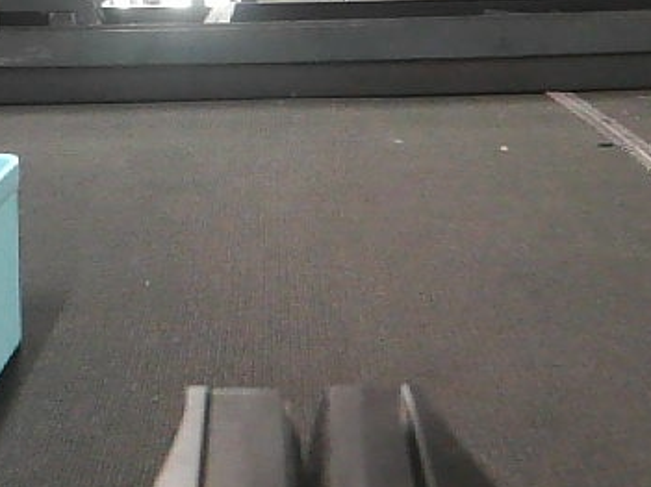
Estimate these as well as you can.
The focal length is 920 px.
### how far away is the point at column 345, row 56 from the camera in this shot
96.7 cm

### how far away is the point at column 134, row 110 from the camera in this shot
92.3 cm

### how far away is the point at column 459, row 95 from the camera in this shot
98.1 cm

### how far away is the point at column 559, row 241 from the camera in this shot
61.0 cm

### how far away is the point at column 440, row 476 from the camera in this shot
9.5 cm

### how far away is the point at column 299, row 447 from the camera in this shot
10.2 cm

